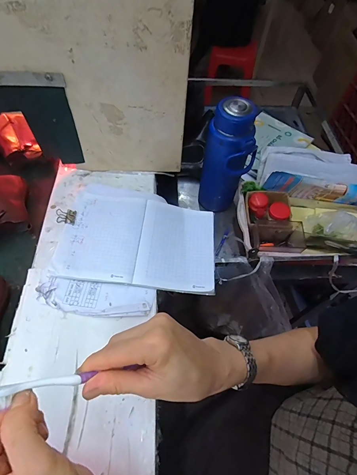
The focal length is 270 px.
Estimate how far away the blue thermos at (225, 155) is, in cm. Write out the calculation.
Edges: (238, 96), (221, 211)
True size across the line of sight ≈ 27.2 cm
Size in pixels = √((238 − 221)² + (211 − 96)²) = 116 px
Distance from the camera = focal length × true size / size in pixels = 270 × 27.2 / 116 = 63.3 cm
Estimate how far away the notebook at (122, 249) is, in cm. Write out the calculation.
Edges: (60, 235), (214, 255)
True size across the line of sight ≈ 31.4 cm
Size in pixels = √((214 − 60)² + (255 − 235)²) = 155 px
Distance from the camera = focal length × true size / size in pixels = 270 × 31.4 / 155 = 54.7 cm
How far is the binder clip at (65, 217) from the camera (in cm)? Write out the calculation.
Edges: (55, 213), (76, 213)
True size across the line of sight ≈ 4.3 cm
Size in pixels = 76 − 55 = 21 px
Distance from the camera = focal length × true size / size in pixels = 270 × 4.3 / 21 = 55.3 cm
